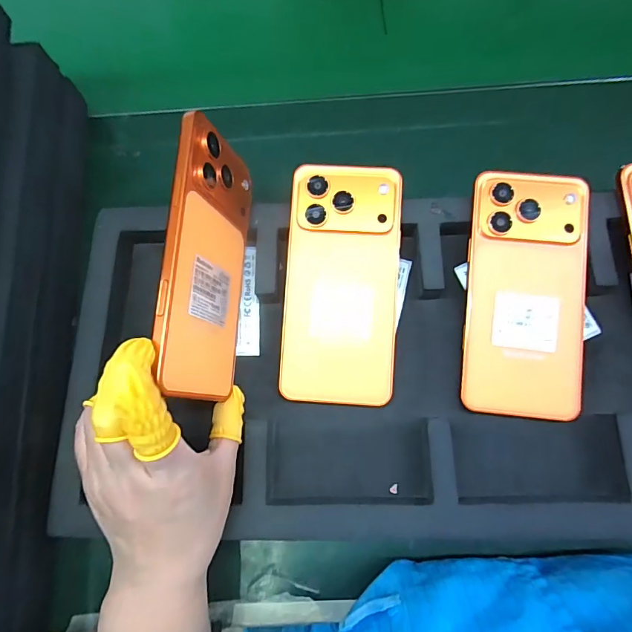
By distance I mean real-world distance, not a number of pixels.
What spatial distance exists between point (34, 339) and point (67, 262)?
6.6 cm

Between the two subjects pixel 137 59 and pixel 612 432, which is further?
pixel 137 59

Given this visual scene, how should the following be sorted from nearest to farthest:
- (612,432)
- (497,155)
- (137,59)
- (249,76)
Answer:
(612,432), (497,155), (137,59), (249,76)

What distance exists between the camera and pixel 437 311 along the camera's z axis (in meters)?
0.30

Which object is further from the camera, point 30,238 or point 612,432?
point 30,238

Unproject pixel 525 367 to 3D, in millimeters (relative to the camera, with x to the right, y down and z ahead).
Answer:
(139, 34, 273)

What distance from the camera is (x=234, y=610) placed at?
0.896 ft

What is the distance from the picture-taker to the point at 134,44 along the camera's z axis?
50.9 cm

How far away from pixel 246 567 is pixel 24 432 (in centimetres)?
16.5

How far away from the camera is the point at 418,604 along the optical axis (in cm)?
21.2

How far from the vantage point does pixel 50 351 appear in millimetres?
294

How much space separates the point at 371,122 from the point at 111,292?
9.75 inches

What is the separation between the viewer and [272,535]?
25.4cm

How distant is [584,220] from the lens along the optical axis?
27.4cm

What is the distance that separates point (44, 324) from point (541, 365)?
33.8 centimetres

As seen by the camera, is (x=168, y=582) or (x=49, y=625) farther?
(x=49, y=625)

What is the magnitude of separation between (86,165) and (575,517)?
0.44 meters

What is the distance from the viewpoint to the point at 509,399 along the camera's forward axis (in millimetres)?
272

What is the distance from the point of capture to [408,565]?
254mm

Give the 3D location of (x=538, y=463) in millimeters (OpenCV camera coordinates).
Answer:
(145, 96, 270)

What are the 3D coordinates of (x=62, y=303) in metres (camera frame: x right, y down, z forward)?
(-0.185, -0.010, 0.311)

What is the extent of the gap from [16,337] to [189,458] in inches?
6.15

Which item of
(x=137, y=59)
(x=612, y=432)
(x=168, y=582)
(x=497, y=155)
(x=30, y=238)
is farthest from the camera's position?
(x=137, y=59)
